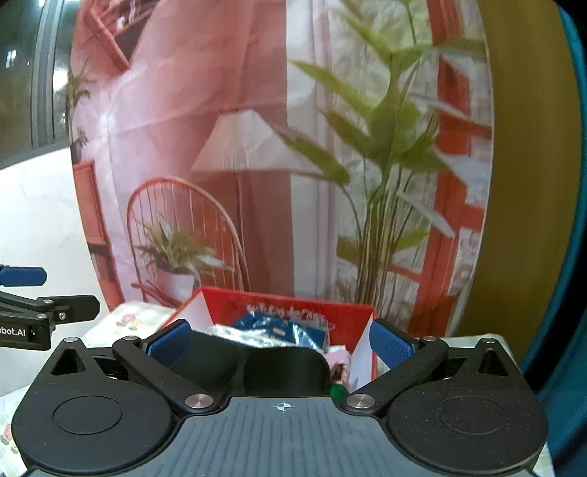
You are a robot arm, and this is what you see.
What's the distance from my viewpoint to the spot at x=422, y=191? 457 mm.
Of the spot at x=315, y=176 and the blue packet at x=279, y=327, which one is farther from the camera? The spot at x=315, y=176.
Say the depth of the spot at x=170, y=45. 481 mm.
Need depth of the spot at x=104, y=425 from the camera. 41 mm.
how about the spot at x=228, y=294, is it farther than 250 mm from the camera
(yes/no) Yes.
